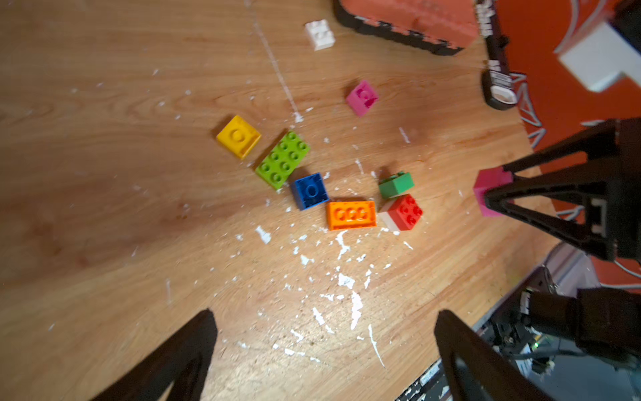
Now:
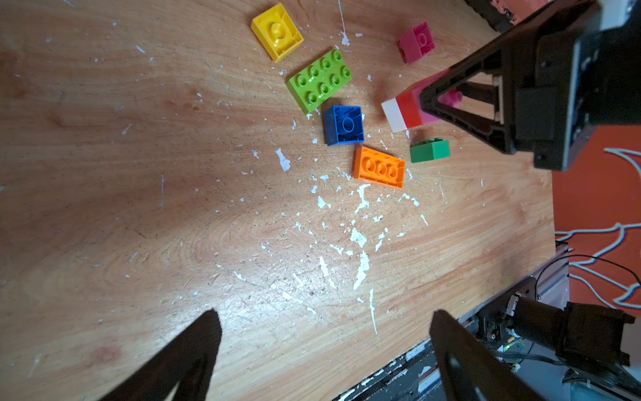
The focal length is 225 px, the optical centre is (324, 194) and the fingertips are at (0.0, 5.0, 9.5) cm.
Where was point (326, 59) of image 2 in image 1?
[283, 142]
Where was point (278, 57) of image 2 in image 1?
[244, 154]
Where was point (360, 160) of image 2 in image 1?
[331, 213]
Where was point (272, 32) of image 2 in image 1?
[234, 139]
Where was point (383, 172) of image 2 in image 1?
[355, 217]
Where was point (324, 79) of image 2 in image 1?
[284, 159]
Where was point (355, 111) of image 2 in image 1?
[316, 177]
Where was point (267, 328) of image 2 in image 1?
[277, 386]
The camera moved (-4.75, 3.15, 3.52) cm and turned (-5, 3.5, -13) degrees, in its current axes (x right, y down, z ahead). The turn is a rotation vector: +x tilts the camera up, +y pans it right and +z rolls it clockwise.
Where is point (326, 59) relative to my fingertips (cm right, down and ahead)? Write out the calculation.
In image 1: (283, 142)
Lens distortion: small, but non-square pixels can throw off triangulation
Estimated depth ≈ 21.0 cm
Right of the camera ≈ 0.2 cm
Down from the camera ≈ -11.7 cm
From the fingertips = (right, down, depth) - fingertips = (0.2, -11.7, 21.0) - (0.0, 5.0, 9.5) = (0.2, -16.7, 11.5) cm
Would the fingertips close on that exact spot? no
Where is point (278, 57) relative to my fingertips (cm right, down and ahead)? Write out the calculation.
In image 1: (244, 154)
Lens distortion: small, but non-square pixels can throw off triangulation
Estimated depth ≈ 18.8 cm
Right of the camera ≈ -3.8 cm
Down from the camera ≈ -10.7 cm
From the fingertips = (right, down, depth) - fingertips = (-3.8, -10.7, 18.8) - (0.0, 5.0, 9.5) = (-3.8, -15.7, 9.3) cm
Would the fingertips close on that exact spot? no
